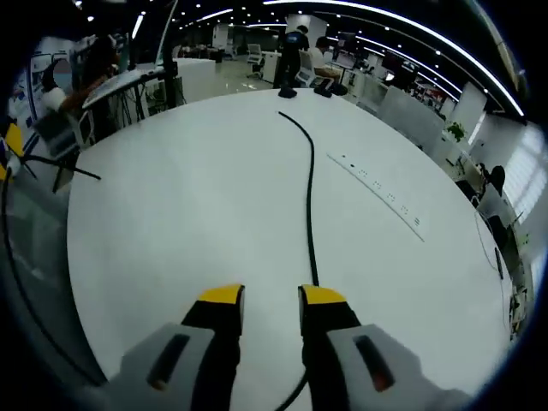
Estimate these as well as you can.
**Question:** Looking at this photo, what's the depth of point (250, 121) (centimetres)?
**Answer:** 44.2 cm

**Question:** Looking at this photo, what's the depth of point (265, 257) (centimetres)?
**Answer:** 22.4 cm

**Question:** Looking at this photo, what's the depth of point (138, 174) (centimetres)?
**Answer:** 27.6 cm

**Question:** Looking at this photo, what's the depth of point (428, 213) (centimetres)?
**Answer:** 33.2 cm

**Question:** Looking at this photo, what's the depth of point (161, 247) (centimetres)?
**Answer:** 20.6 cm

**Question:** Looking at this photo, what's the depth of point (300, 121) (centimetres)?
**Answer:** 48.5 cm

